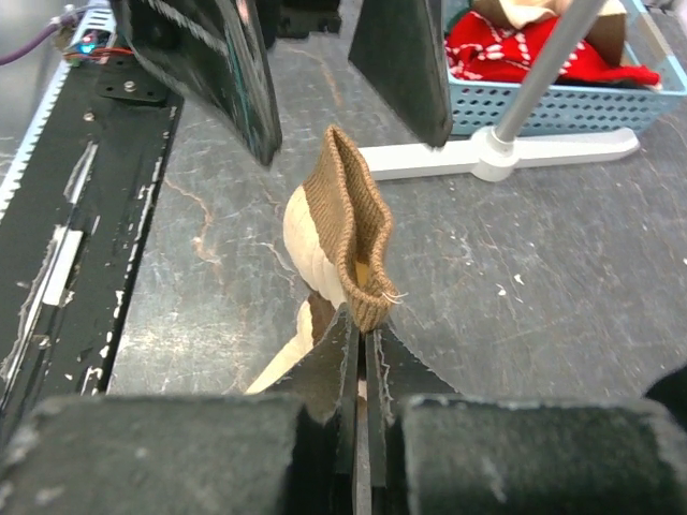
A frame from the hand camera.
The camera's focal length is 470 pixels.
I'm trying to tell which is farther from the camera, the point at (295, 99) or the point at (96, 380). Answer: point at (295, 99)
How far off is the point at (538, 187) from whoever took this picture (mm)? Answer: 505
How far back from the lens is the point at (377, 247) (mm)? Answer: 123
